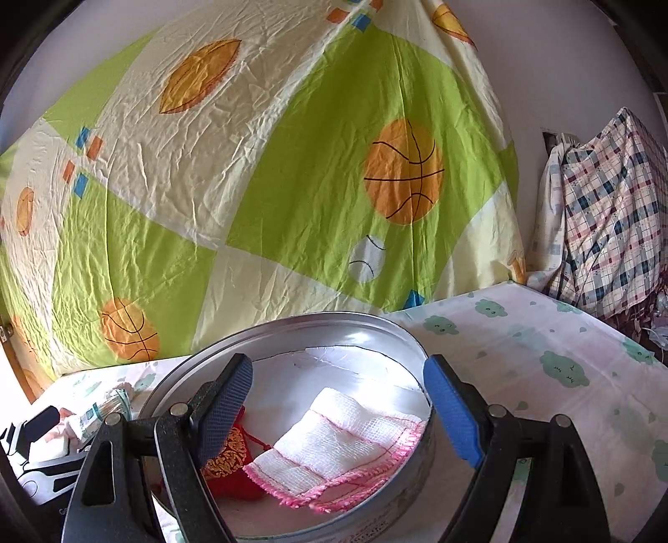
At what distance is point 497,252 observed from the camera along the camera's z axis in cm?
36.5

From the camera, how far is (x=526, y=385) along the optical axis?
7.34 inches

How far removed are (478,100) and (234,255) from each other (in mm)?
482

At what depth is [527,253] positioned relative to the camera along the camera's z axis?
41.2 cm

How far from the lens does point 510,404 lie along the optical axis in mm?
175

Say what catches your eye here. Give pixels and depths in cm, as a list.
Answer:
- red-and-gold pouch (228, 460): 15.2 cm

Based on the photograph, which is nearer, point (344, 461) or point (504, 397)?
point (344, 461)

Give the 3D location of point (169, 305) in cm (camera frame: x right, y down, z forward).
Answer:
(-28.0, 3.0, 36.2)

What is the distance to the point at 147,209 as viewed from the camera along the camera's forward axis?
30.0 centimetres

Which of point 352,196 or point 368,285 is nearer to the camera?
point 352,196

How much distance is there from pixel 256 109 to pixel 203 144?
0.09m

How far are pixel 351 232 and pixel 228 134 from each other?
23.7 centimetres

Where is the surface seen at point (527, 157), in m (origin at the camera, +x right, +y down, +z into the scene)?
(0.394, -0.269, 0.370)

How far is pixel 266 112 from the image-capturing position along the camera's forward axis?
0.29 meters

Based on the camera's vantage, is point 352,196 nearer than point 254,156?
No

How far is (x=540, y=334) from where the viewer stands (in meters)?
0.24

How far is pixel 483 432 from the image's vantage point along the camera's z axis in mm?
61

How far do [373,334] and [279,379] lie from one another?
0.419 feet
